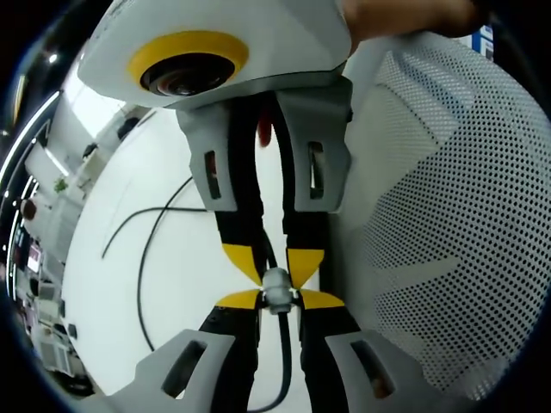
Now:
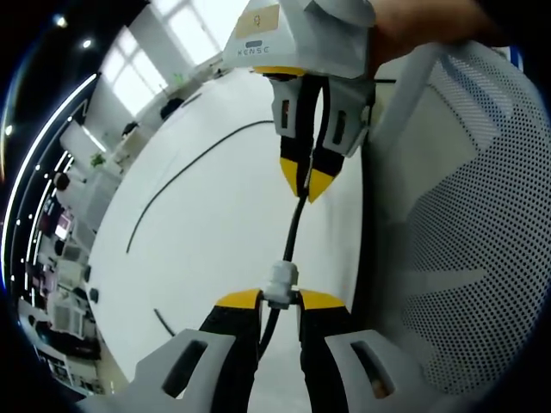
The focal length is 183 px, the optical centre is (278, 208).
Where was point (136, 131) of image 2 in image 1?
[95, 153]
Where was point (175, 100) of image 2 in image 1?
[131, 119]
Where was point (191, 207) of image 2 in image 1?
[151, 232]
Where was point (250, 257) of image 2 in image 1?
[213, 279]
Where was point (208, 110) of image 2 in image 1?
[163, 128]
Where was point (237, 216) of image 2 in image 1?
[194, 238]
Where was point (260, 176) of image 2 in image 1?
hidden
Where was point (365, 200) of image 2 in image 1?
hidden
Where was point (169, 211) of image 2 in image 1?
[130, 237]
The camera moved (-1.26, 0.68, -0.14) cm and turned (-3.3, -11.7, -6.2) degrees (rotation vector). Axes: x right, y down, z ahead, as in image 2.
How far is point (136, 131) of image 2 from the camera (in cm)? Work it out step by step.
In image 1: (95, 153)
Lens distortion: too large to triangulate
Estimated depth ≈ 227.8 cm
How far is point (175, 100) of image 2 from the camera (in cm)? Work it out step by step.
In image 1: (131, 119)
Lens distortion: too large to triangulate
Estimated depth ≈ 118.4 cm
